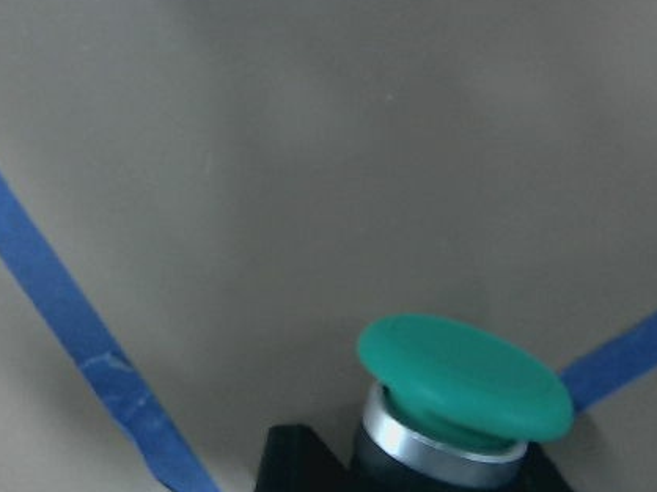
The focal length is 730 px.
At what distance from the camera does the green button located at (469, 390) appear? 12.3 cm
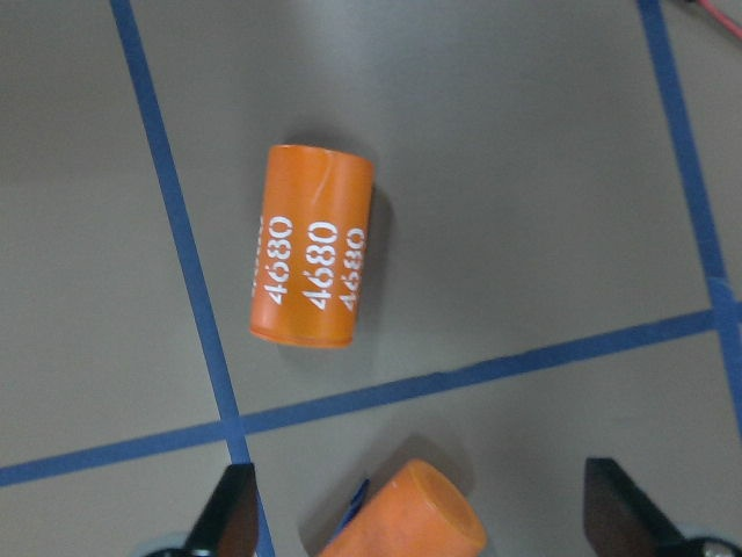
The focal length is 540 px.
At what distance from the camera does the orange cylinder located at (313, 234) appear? 22.0 cm
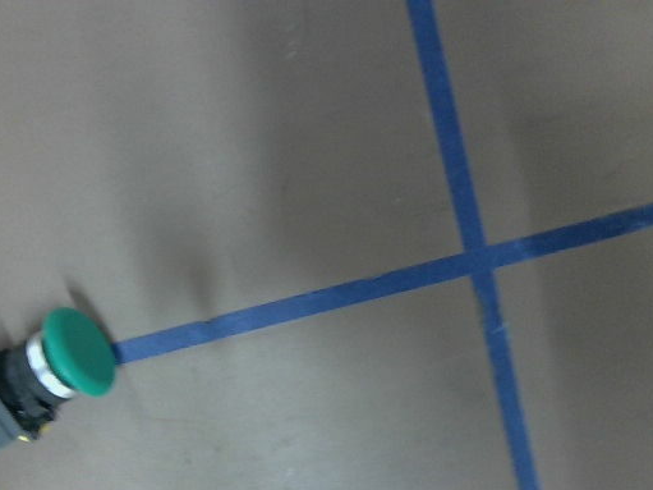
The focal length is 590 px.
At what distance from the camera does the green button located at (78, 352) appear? 24.8 cm
